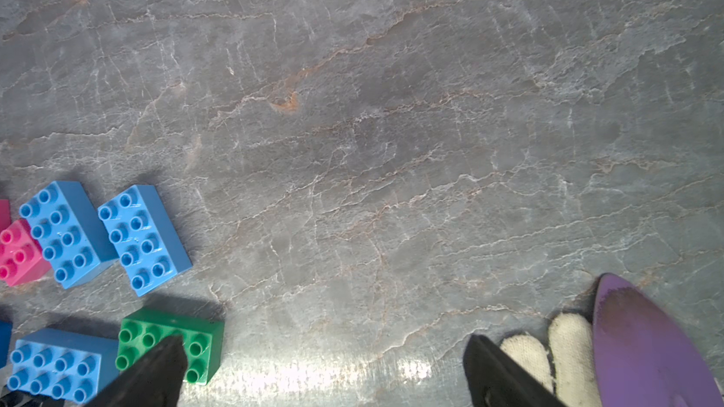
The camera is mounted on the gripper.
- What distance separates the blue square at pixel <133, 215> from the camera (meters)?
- Around 0.197 meters.
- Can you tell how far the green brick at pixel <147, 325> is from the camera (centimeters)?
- Around 19.4 centimeters.
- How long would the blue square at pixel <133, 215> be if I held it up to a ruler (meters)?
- Around 0.063 meters.
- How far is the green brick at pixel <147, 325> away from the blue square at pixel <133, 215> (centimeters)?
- Around 6.9 centimeters.
